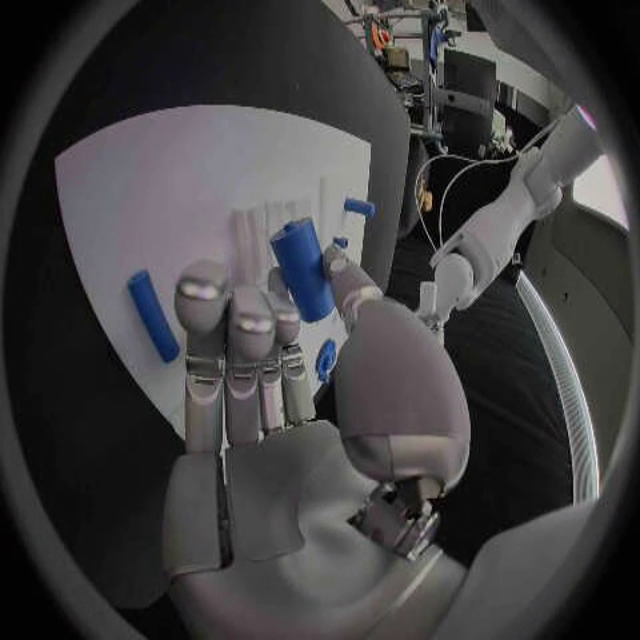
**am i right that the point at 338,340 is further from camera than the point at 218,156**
yep

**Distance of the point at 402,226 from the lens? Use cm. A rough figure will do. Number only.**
123

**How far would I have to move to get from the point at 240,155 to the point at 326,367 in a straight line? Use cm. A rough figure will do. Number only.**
30

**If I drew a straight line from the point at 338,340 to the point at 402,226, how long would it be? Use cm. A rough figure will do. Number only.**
122

